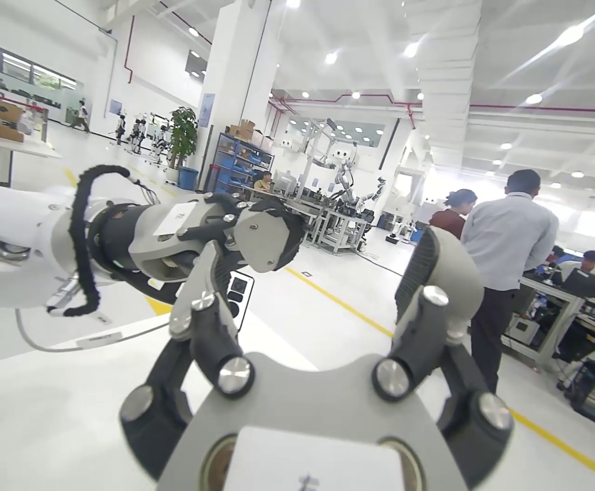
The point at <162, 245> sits 14cm from the camera.
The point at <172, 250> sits 14cm from the camera.
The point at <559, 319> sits 227cm from the camera.
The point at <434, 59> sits 377cm from the camera.
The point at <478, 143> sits 588cm from the camera.
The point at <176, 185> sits 494cm from the camera.
